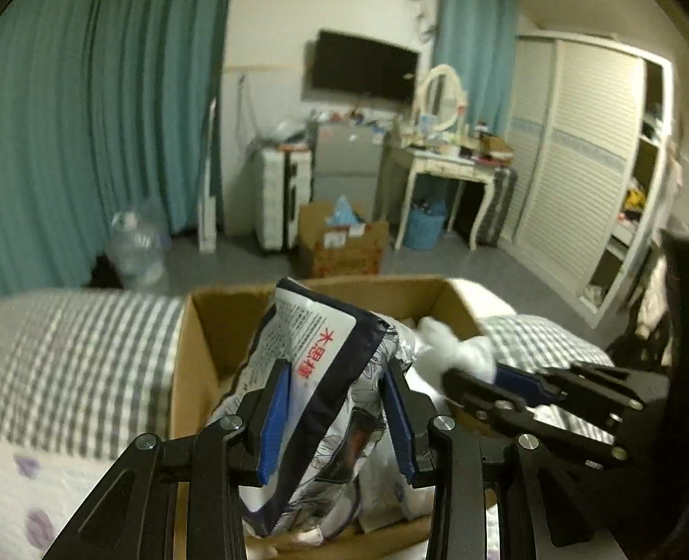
depth at the spot at pixel x=362, y=251: 1.49 m
camera depth of the spot at pixel x=390, y=220: 2.07 m
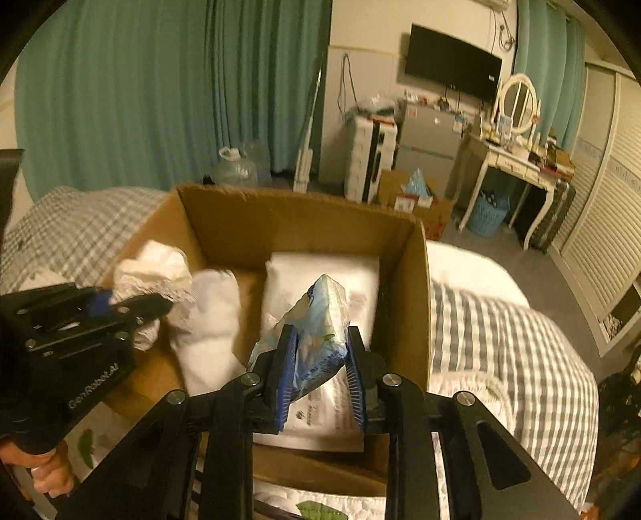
depth at the spot at pixel x=241, y=143: 1.80 m
camera depth of the spot at pixel x=181, y=86: 1.10 m
